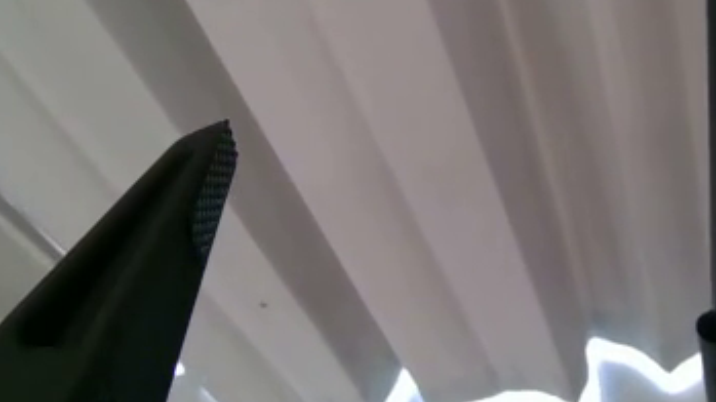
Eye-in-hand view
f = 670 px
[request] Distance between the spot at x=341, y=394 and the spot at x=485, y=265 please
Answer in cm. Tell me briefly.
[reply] Somewhere around 43.0 cm.
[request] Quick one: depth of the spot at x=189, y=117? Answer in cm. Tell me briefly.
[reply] That's 91.6 cm.
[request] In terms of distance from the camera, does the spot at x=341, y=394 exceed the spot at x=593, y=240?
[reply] Yes.
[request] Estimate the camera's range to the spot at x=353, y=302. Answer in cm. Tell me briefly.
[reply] It's about 117.1 cm away.
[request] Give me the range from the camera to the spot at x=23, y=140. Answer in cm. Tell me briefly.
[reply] Roughly 101.7 cm from the viewpoint.
